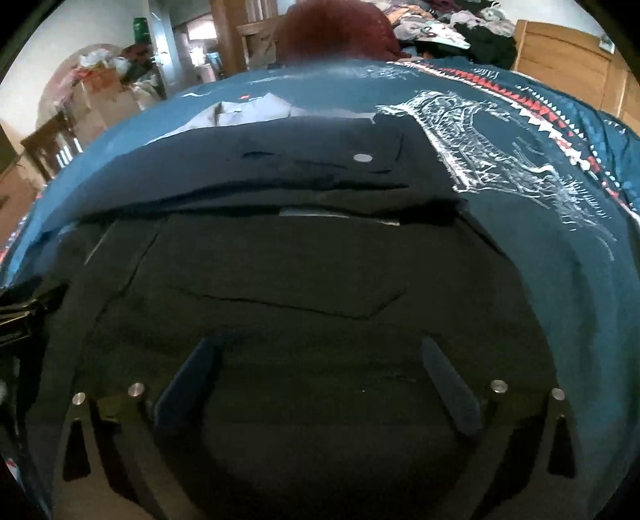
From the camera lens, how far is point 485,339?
9.5 centimetres

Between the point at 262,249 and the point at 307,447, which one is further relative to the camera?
the point at 262,249

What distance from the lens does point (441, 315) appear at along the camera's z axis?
0.346 feet

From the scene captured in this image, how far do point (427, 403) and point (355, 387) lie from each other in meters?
0.030

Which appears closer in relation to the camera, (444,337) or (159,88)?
(444,337)

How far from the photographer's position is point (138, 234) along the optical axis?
0.154 m

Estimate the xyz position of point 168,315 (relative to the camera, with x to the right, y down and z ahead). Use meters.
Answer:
(-0.083, 0.027, 0.115)

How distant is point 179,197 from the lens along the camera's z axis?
159mm

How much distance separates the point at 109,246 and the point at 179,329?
115 mm

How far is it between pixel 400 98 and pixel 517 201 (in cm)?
28.3

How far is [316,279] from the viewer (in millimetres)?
120

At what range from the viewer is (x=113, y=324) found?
107 millimetres

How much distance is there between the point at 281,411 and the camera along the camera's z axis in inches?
3.23

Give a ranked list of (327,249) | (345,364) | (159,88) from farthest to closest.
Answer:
1. (159,88)
2. (327,249)
3. (345,364)

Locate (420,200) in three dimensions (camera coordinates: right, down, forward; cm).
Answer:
(6.2, -4.0, 14.0)

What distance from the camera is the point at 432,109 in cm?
27.6

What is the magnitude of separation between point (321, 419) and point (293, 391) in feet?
0.055

